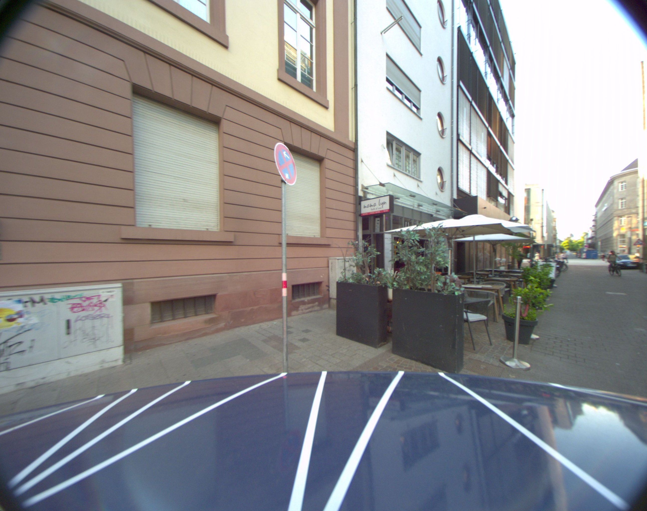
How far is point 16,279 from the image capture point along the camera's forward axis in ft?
8.87

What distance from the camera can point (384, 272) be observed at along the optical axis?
826 cm

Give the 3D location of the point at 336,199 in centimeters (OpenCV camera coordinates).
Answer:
(33, -166, 644)

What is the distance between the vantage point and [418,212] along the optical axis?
999 cm

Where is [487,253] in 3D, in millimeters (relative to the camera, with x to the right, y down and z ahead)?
(13259, -333, 18470)

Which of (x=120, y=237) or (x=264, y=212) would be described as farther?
(x=264, y=212)

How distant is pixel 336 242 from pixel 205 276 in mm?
3472

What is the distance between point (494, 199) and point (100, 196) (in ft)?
84.5

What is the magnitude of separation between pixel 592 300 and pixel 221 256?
12.4m

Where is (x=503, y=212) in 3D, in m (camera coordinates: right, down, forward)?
(17.22, -4.42, 21.94)

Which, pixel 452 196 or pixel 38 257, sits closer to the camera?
pixel 38 257

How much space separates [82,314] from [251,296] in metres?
2.40

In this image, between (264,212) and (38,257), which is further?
(264,212)

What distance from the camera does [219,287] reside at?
4.23m

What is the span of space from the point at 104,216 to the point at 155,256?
2.66ft

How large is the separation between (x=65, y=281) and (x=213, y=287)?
1.82 meters

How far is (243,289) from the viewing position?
4.56 metres

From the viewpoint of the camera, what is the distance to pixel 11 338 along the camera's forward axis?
2468 millimetres

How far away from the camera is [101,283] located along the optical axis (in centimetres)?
320

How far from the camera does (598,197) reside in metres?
69.6

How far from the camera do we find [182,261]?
386cm

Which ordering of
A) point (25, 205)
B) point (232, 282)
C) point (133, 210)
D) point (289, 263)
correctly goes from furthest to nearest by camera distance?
1. point (289, 263)
2. point (232, 282)
3. point (133, 210)
4. point (25, 205)

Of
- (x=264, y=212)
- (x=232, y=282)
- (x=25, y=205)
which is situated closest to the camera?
(x=25, y=205)
